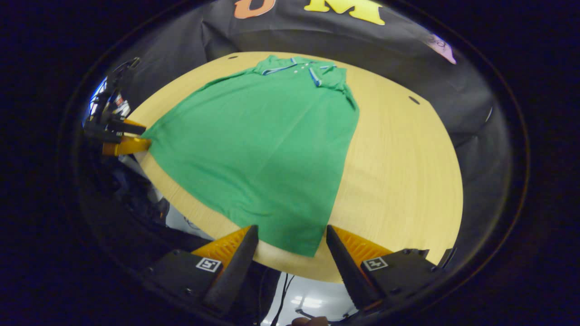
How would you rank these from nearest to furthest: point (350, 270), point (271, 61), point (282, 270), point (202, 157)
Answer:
point (350, 270) < point (282, 270) < point (202, 157) < point (271, 61)

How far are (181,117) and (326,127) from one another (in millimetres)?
300

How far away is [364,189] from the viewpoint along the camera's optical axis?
166mm

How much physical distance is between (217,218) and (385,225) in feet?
0.674

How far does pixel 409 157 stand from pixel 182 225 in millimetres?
916

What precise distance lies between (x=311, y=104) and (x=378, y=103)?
188 mm

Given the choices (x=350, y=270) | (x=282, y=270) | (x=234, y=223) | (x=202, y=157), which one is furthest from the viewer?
(x=202, y=157)

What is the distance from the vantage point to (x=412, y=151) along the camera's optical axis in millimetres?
205

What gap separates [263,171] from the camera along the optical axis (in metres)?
0.173

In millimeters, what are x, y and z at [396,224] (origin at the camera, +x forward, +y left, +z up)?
(140, -140, -88)

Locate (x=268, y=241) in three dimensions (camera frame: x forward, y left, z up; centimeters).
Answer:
(13.3, 2.3, -8.8)

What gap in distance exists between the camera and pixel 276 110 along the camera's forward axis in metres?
0.234

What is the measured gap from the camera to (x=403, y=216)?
145 millimetres

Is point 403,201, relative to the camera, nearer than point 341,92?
Yes

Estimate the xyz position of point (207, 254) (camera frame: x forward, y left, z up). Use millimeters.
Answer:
(75, 62, -74)

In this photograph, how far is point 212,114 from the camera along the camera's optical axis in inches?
9.06

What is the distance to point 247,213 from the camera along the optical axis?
147 millimetres

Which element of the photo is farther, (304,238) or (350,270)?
(304,238)

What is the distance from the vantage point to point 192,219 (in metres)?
0.140

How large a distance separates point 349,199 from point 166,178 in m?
0.265

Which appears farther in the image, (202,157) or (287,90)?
(287,90)

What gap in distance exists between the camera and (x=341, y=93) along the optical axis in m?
0.284

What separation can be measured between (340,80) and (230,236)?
44.6cm
